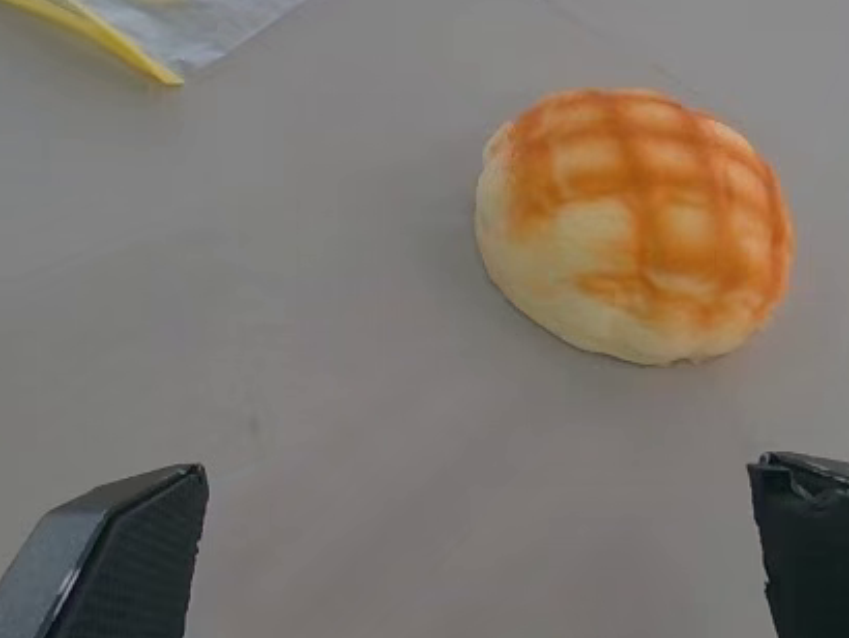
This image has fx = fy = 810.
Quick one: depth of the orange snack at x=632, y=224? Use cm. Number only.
21.5

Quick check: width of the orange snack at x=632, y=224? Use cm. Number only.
9.4

